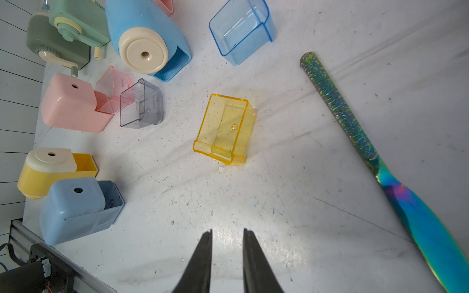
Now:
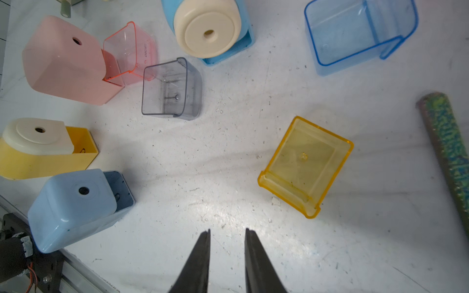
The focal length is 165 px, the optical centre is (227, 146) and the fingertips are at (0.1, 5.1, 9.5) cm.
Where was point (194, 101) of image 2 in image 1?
[159, 110]
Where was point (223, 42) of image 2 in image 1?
[159, 59]
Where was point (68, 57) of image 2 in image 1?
[67, 97]
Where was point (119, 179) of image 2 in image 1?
[112, 187]
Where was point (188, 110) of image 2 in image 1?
[155, 117]
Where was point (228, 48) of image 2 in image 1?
[164, 63]
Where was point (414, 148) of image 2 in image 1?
[306, 97]
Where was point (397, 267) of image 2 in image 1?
[316, 197]
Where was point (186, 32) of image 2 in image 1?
[128, 56]
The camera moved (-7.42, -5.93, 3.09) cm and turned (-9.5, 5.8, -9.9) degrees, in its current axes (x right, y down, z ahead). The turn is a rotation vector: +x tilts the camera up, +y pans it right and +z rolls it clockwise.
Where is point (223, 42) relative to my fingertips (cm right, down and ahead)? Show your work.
Match in image 1: (159, 59)
Lens distortion: small
With the camera's turn undone = (159, 59) rotated by (9.5, -5.8, 9.9) degrees = (150, 0)
Parallax in x = 150 − 223 = -73 px
Pixels from centre = 150 − 227 = -77 px
Depth = (focal length × move right − pixels from centre × move ahead) ÷ parallax = (165 × (-7.42) − (-77) × 3.09) ÷ (-73) = (-1224.3 − (-237.93)) ÷ (-73) = -986.37 ÷ (-73) = 13.5 cm
Right of the camera ≈ -0.3 cm
Down from the camera ≈ -8.0 cm
From the fingertips = (right, down, depth) − fingertips = (-0.3, -8.0, 13.5) − (0.1, 5.1, 9.5) = (-0.4, -13.1, 4.0) cm
Is that point where the fingertips would close? no
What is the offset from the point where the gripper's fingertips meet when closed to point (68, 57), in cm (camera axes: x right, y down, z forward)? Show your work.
Match in image 1: (67, 97)
Lens distortion: small
With the camera's turn undone = (67, 97) rotated by (9.5, -5.8, 9.9) degrees = (30, 22)
Parallax in x = 30 − 68 = -38 px
Pixels from centre = 30 − 227 = -197 px
Depth = (focal length × move right − pixels from centre × move ahead) ÷ parallax = (165 × (-7.42) − (-197) × 3.09) ÷ (-38) = (-1224.3 − (-608.73)) ÷ (-38) = -615.57 ÷ (-38) = 16.2 cm
Right of the camera ≈ -15.8 cm
Down from the camera ≈ -8.3 cm
From the fingertips = (right, down, depth) − fingertips = (-15.8, -8.3, 16.2) − (0.1, 5.1, 9.5) = (-15.9, -13.4, 6.7) cm
Is that point where the fingertips would close? no
